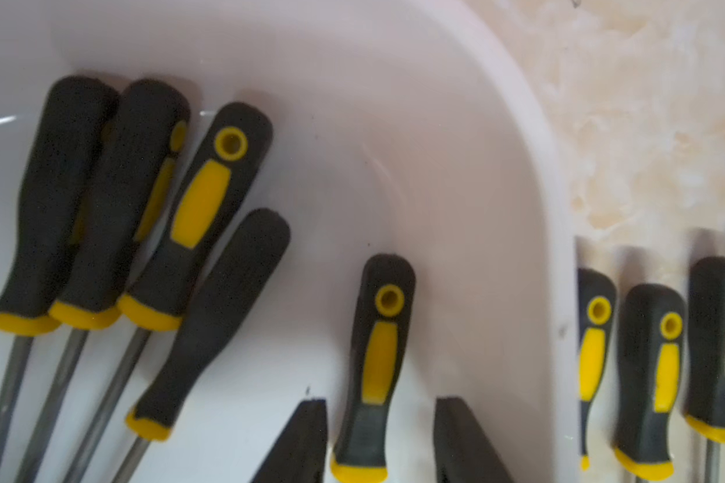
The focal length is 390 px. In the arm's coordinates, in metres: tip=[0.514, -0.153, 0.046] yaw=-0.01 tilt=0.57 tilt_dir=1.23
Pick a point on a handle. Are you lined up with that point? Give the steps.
Handle: at (79, 106)
Where the gripper would land: (369, 397)
Error right in the image ≈ -0.074 m
Error up in the image ≈ 0.071 m
Image right, in the arm's axes = (cos(yaw), sin(yaw)) = (cos(-0.01), sin(-0.01)) = (1.000, -0.010)
Image up, in the arm's axes = (-sin(yaw), cos(yaw)) = (0.010, 1.000)
Move = error right * image right + error up * image up = -0.074 * (1.000, -0.010) + 0.071 * (0.010, 1.000) = (-0.073, 0.072) m
New position = tip + move = (0.514, -0.153) + (-0.073, 0.072) = (0.441, -0.081) m
Length of the move = sqrt((-0.073)^2 + 0.072^2) = 0.103 m
Lined up (within 0.02 m)? 0.103 >= 0.02, so no
